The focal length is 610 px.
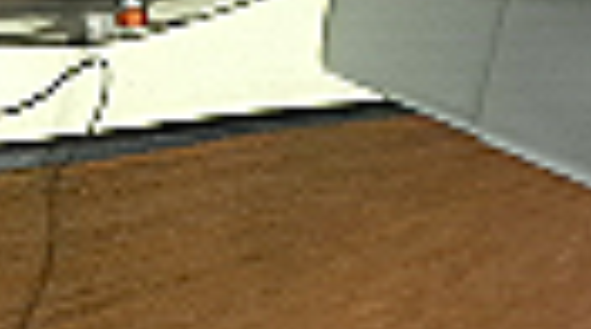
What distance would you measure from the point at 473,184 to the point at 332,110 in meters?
0.563

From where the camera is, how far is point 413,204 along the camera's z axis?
56.52 inches

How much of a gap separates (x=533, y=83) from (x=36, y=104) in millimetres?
656

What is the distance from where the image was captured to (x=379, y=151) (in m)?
1.294

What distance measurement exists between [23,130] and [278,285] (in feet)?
2.012

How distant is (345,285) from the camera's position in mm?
1373

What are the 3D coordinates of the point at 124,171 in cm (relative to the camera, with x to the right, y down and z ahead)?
(-26.6, 1.0, 92.9)

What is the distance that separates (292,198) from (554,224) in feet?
3.524

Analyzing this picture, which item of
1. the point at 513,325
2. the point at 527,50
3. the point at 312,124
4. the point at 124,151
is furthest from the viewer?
the point at 513,325

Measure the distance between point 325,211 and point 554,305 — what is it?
121.0 centimetres

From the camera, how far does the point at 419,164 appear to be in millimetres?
1399

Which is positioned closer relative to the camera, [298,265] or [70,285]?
[70,285]

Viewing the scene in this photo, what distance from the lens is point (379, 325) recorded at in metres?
1.511

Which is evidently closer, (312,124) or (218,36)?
(218,36)

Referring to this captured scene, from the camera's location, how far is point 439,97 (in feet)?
2.976

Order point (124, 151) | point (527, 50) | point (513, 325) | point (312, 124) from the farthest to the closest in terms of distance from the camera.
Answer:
point (513, 325), point (312, 124), point (124, 151), point (527, 50)

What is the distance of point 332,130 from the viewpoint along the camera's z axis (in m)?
1.185

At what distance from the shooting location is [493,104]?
831 millimetres

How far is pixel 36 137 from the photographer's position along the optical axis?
827mm

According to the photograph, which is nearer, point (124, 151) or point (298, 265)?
point (124, 151)

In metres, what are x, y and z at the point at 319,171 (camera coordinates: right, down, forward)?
(0.044, 0.011, 1.200)

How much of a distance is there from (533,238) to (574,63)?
1232mm

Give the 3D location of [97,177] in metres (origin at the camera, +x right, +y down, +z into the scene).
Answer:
(-0.301, 0.020, 0.905)
